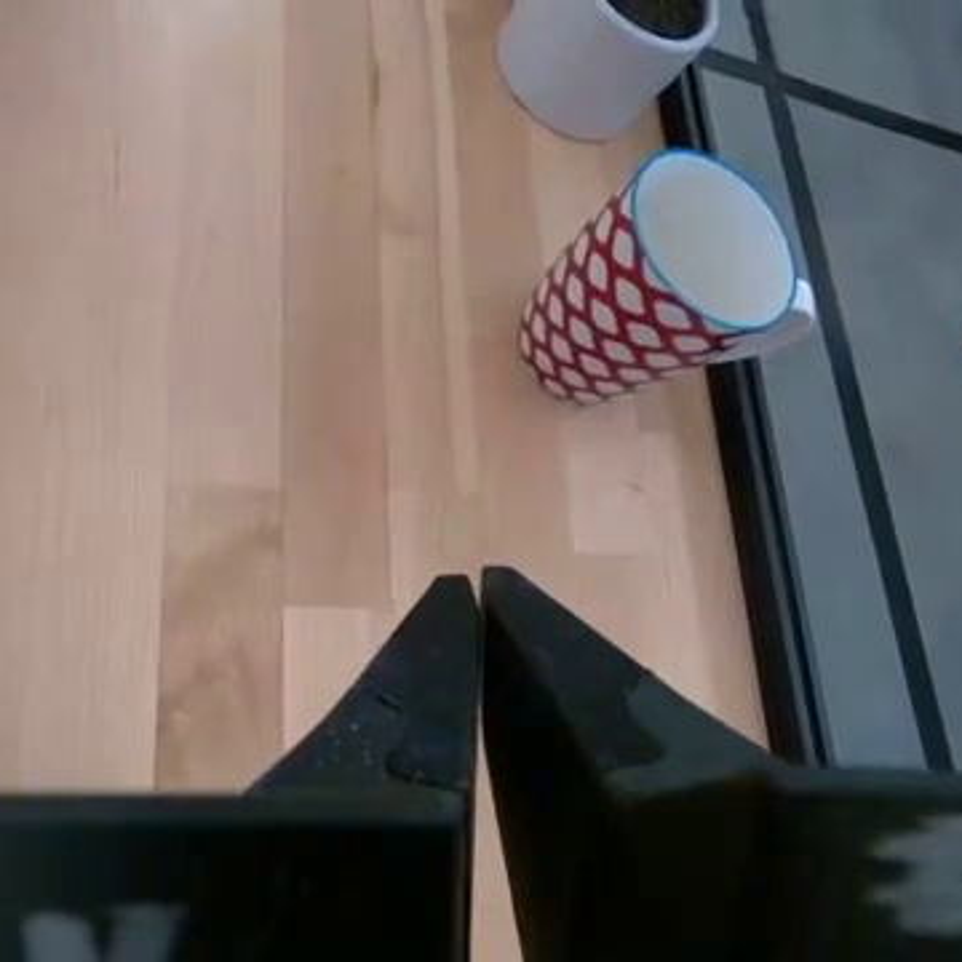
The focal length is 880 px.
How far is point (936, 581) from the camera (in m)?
1.73
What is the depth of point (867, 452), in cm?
177.7
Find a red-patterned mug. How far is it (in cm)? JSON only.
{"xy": [664, 276], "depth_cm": 33.8}
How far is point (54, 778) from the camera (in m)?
0.29
